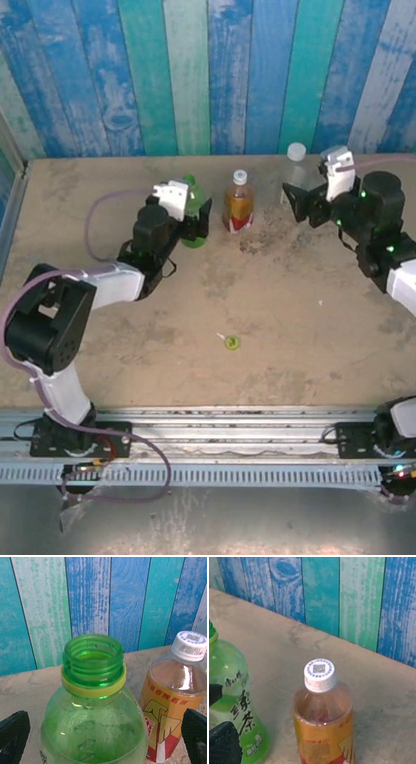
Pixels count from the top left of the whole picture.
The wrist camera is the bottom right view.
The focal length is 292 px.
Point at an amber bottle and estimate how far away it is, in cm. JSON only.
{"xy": [324, 731], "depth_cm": 28.9}
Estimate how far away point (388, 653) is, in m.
0.59
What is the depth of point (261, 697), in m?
0.49
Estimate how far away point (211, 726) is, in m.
0.33
